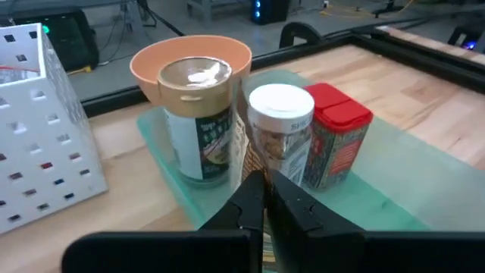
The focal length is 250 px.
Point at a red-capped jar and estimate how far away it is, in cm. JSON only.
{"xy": [342, 117], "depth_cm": 19.4}
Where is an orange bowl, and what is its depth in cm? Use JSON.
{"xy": [221, 48], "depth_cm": 35.5}
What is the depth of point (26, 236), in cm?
20.4
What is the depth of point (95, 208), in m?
0.226
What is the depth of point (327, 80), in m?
0.424
